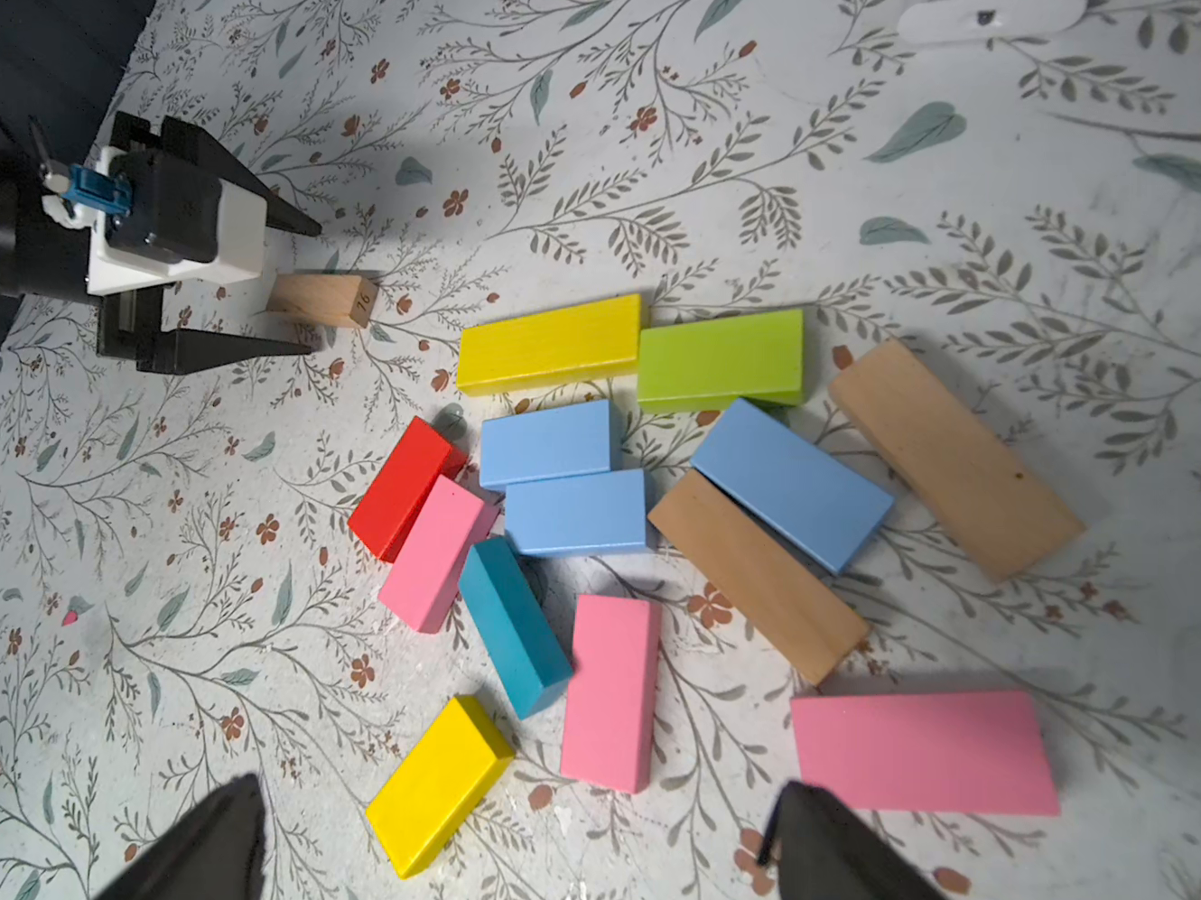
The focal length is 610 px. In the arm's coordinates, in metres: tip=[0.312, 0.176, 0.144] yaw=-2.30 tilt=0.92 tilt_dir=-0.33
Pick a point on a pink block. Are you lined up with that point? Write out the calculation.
Pink block: pixel (904, 751)
Where the gripper would land, going straight down: (706, 764)
Offset right in the image ≈ 0.059 m
Offset up in the image ≈ 0.006 m
Image right, in the arm's axes = (cos(yaw), sin(yaw)) = (cos(-2.30), sin(-2.30)) = (-0.666, -0.746)
Image up, in the arm's axes = (-sin(yaw), cos(yaw)) = (0.746, -0.666)
Move = offset right · image right + offset up · image up = 0.059 · (-0.666, -0.746) + 0.006 · (0.746, -0.666) = (-0.035, -0.048) m
Target = tip + move = (0.312, 0.176) + (-0.035, -0.048) = (0.277, 0.128) m
Length of the move = √((-0.035)² + (-0.048)²) = 0.059 m
Lined up (within 0.02 m)? 0.059 ≥ 0.02, so no
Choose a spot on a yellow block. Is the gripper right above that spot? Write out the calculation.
Yellow block: pixel (446, 774)
Where the gripper would land, going straight down: (706, 764)
Offset right in the image ≈ -0.097 m
Offset up in the image ≈ -0.006 m
Image right, in the arm's axes = (cos(yaw), sin(yaw)) = (cos(-2.30), sin(-2.30)) = (-0.666, -0.746)
Image up, in the arm's axes = (-sin(yaw), cos(yaw)) = (0.746, -0.666)
Move = offset right · image right + offset up · image up = -0.097 · (-0.666, -0.746) + (-0.006) · (0.746, -0.666) = (0.060, 0.076) m
Target = tip + move = (0.312, 0.176) + (0.060, 0.076) = (0.372, 0.252) m
Length of the move = √(0.060² + 0.076²) = 0.097 m
Lined up (within 0.02 m)? 0.097 ≥ 0.02, so no
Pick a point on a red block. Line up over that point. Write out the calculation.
Red block: pixel (422, 458)
Where the gripper would land, going straight down: (706, 764)
Offset right in the image ≈ -0.117 m
Offset up in the image ≈ 0.118 m
Image right, in the arm's axes = (cos(yaw), sin(yaw)) = (cos(-2.30), sin(-2.30)) = (-0.666, -0.746)
Image up, in the arm's axes = (-sin(yaw), cos(yaw)) = (0.746, -0.666)
Move = offset right · image right + offset up · image up = -0.117 · (-0.666, -0.746) + 0.118 · (0.746, -0.666) = (0.166, 0.009) m
Target = tip + move = (0.312, 0.176) + (0.166, 0.009) = (0.478, 0.185) m
Length of the move = √(0.166² + 0.009²) = 0.166 m
Lined up before the move (within 0.02 m)? 0.166 ≥ 0.02, so no
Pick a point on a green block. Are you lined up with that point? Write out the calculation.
Green block: pixel (705, 364)
Where the gripper would land, going straight down: (706, 764)
Offset right in the image ≈ 0.016 m
Offset up in the image ≈ 0.132 m
Image right, in the arm's axes = (cos(yaw), sin(yaw)) = (cos(-2.30), sin(-2.30)) = (-0.666, -0.746)
Image up, in the arm's axes = (-sin(yaw), cos(yaw)) = (0.746, -0.666)
Move = offset right · image right + offset up · image up = 0.016 · (-0.666, -0.746) + 0.132 · (0.746, -0.666) = (0.088, -0.100) m
Target = tip + move = (0.312, 0.176) + (0.088, -0.100) = (0.400, 0.076) m
Length of the move = √(0.088² + (-0.100)²) = 0.133 m
Lined up (within 0.02 m)? 0.133 ≥ 0.02, so no
